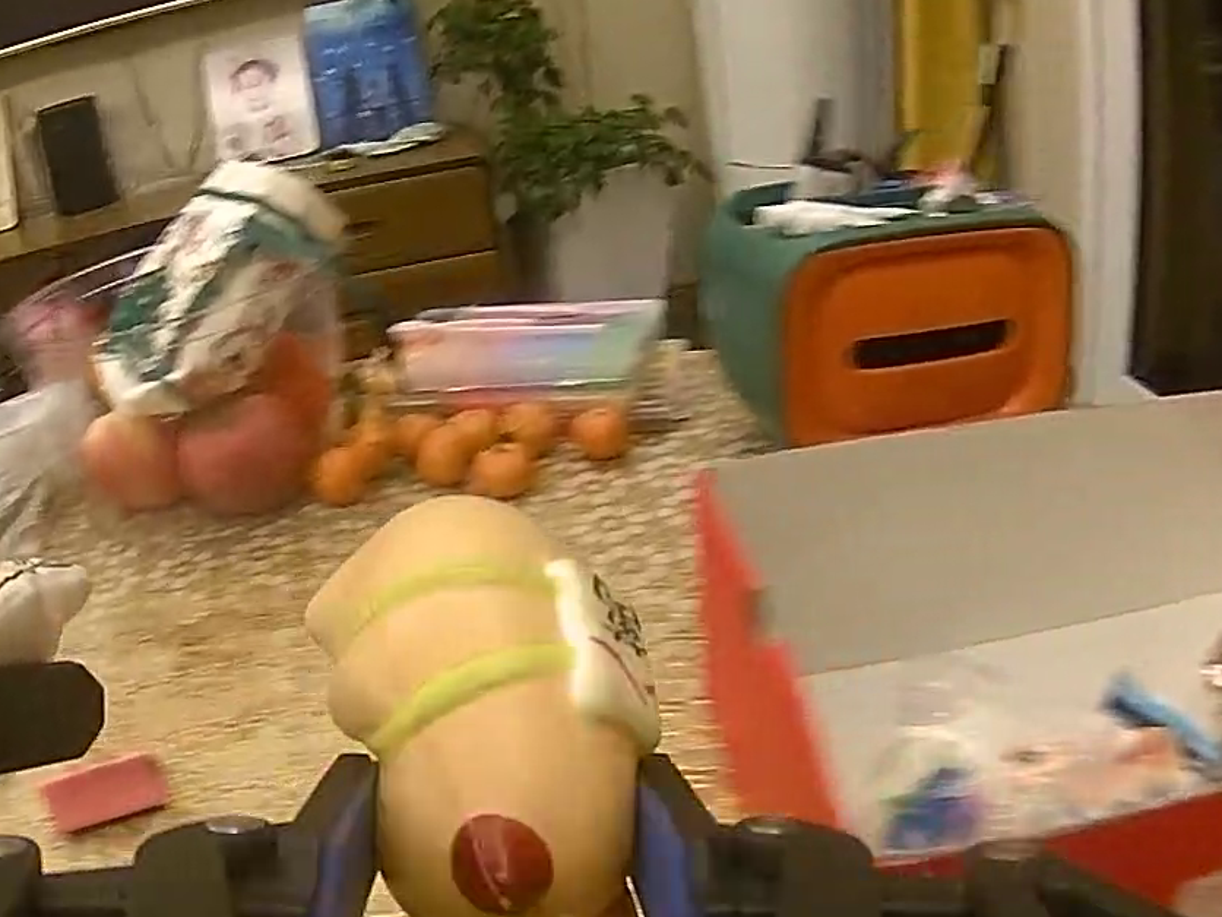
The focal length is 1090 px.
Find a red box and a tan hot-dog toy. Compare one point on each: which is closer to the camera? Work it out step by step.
Red box: pixel (1130, 827), depth ≈ 22.0 cm
Tan hot-dog toy: pixel (494, 724), depth ≈ 12.7 cm
Compare the depths: 12.7 < 22.0
Answer: tan hot-dog toy
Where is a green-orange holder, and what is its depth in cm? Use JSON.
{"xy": [896, 322], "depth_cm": 53.7}
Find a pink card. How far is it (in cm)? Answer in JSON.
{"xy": [103, 790], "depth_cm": 42.7}
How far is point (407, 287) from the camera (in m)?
1.75
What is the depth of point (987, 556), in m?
0.43
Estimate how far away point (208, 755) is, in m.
0.47
